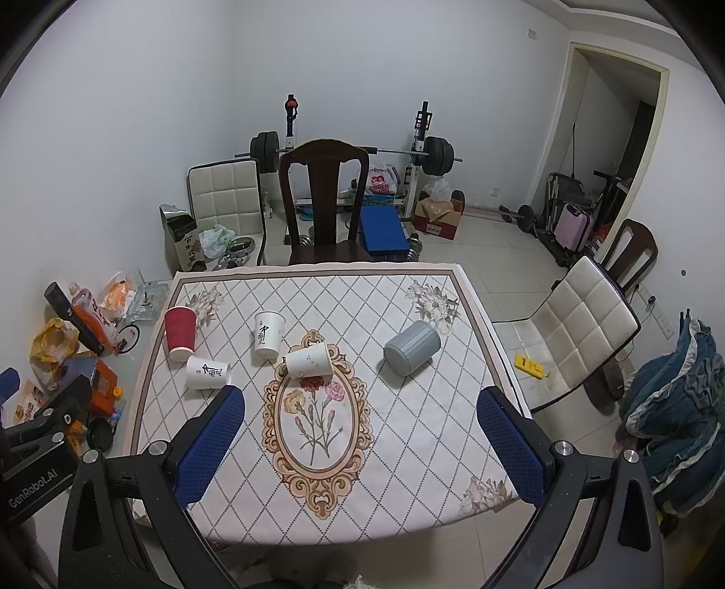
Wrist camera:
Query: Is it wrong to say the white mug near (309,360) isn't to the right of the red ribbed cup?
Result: Yes.
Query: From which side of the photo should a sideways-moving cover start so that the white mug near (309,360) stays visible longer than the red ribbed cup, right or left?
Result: Left.
